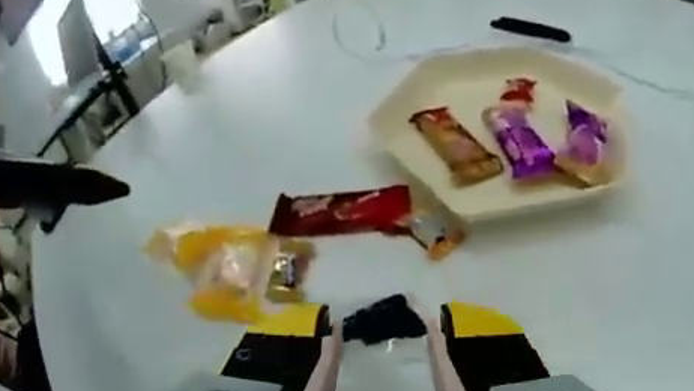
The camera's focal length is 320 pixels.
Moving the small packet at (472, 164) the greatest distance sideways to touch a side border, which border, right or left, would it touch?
Left
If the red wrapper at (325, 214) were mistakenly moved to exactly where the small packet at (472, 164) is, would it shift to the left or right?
Right
